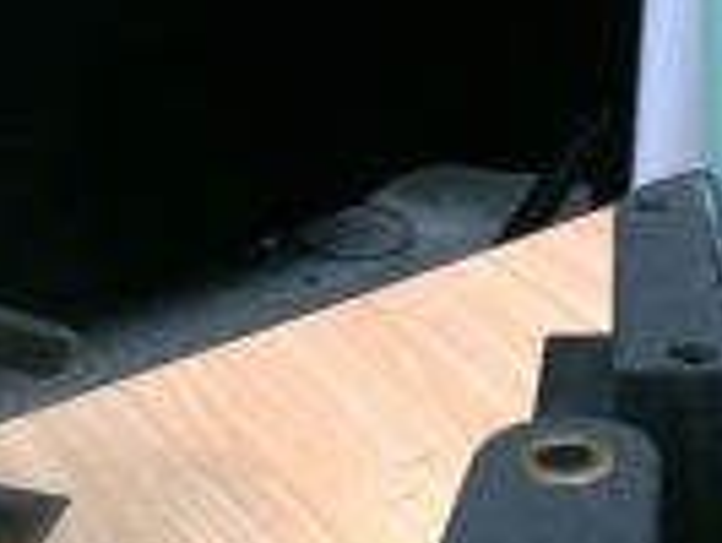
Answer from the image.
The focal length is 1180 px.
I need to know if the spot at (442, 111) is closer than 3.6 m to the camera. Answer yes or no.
Yes

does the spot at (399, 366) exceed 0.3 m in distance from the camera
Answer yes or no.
Yes

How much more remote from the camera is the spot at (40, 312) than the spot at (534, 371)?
1.02 m

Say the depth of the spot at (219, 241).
1.76 m

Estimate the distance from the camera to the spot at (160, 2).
1.55 m

